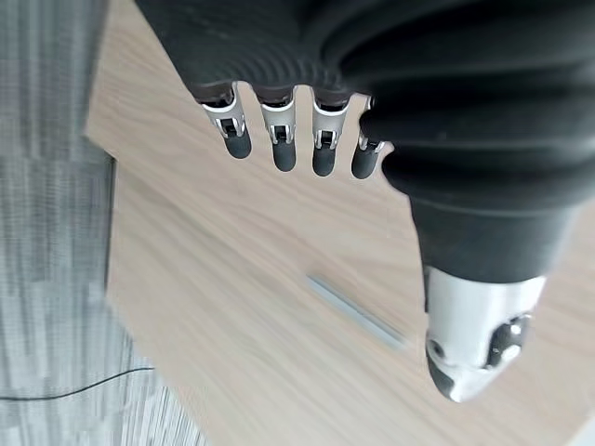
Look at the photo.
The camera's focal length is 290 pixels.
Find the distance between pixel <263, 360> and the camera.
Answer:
18.1 inches
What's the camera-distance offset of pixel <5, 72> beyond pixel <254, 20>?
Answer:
16.5 inches
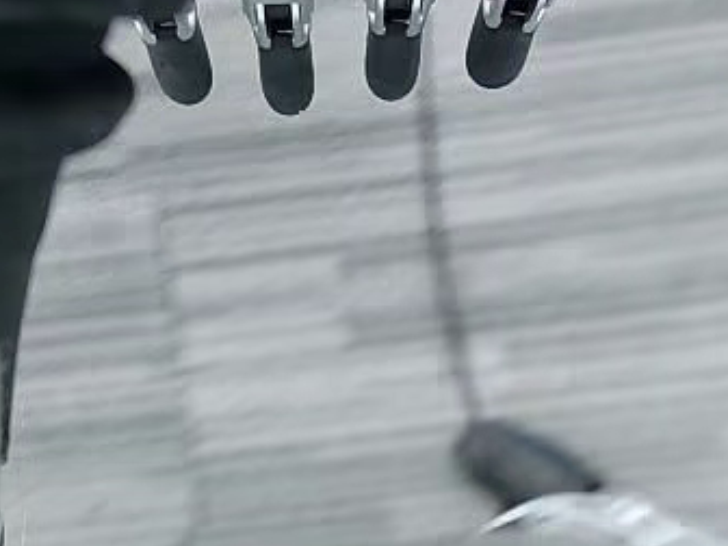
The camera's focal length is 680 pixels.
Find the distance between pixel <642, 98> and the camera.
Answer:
25.3 inches
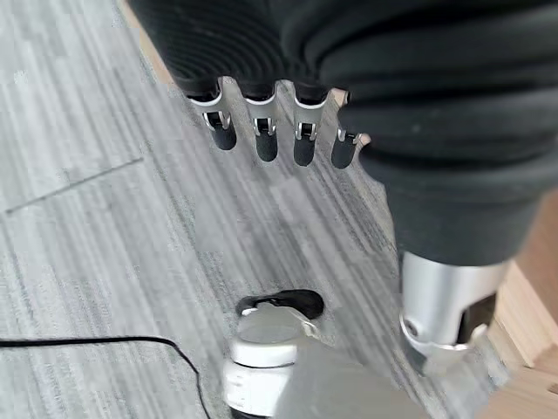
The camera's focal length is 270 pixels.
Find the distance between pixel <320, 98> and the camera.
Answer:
5.6 inches
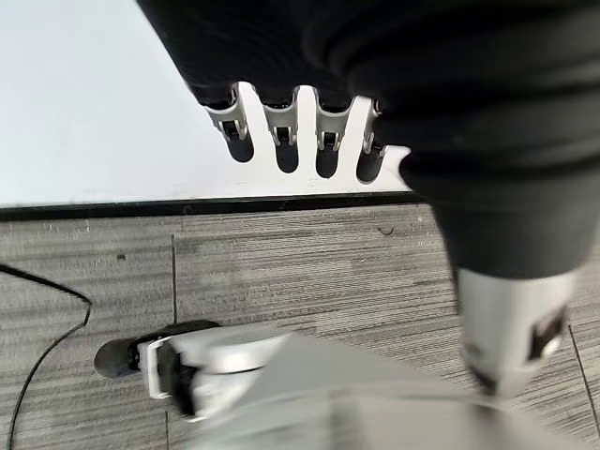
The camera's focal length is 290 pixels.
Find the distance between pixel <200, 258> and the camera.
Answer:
22.8 inches
